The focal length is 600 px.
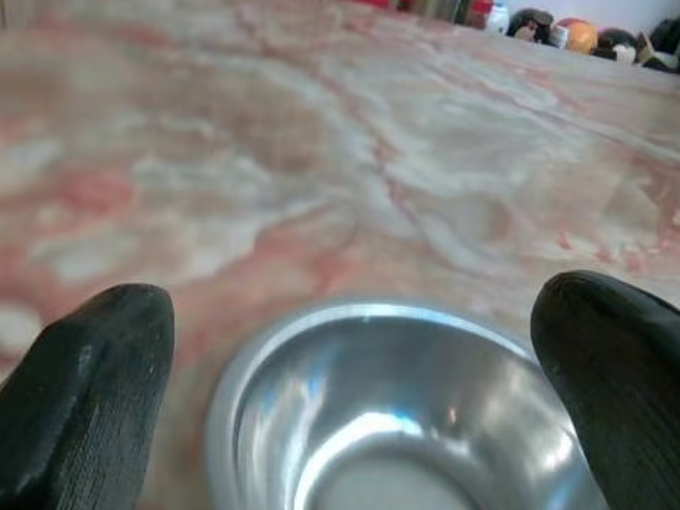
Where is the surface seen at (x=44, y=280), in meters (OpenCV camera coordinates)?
(-0.119, 0.010, 0.236)

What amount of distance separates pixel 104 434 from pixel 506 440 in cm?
14.5

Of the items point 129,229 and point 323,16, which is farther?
point 323,16

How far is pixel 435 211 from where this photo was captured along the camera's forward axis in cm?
35.5

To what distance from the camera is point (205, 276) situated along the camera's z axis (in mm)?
259

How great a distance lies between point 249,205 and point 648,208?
28.6 centimetres

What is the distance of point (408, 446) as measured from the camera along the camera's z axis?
0.190 meters

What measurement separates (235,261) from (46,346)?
203 mm

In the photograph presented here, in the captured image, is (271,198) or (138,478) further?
(271,198)

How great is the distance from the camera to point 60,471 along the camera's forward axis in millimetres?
58

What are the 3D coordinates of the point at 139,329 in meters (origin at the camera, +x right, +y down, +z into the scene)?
(-0.029, 0.011, 0.084)

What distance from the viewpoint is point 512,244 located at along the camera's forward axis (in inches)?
13.42

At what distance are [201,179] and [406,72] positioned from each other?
1.078ft

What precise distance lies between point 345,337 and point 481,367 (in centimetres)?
4.5

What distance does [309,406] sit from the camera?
7.16 inches

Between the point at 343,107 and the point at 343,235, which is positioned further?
the point at 343,107

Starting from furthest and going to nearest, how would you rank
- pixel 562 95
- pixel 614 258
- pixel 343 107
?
pixel 562 95 > pixel 343 107 > pixel 614 258

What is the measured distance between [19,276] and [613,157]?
45.5cm

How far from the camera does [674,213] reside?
43.4 centimetres

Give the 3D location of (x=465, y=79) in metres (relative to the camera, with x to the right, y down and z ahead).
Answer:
(0.127, -0.178, 0.616)

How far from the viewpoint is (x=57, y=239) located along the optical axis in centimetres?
25.9

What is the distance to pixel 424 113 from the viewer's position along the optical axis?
0.501m

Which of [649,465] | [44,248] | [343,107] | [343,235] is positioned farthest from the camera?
[343,107]
